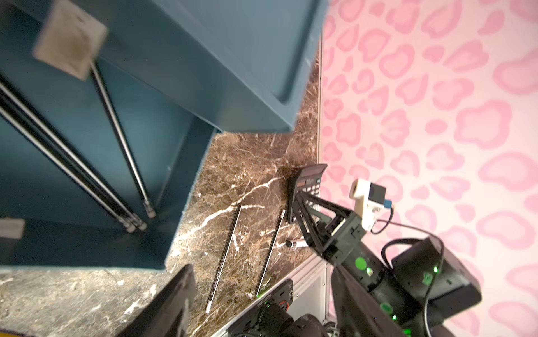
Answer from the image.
Q: Approach-axis distance from fingertips to the black calculator at x=305, y=181, please. In mm, please.
A: About 344 mm.
Q: Side offset from my fingertips to the black calculator at x=305, y=181 in mm?
A: Right 106 mm.
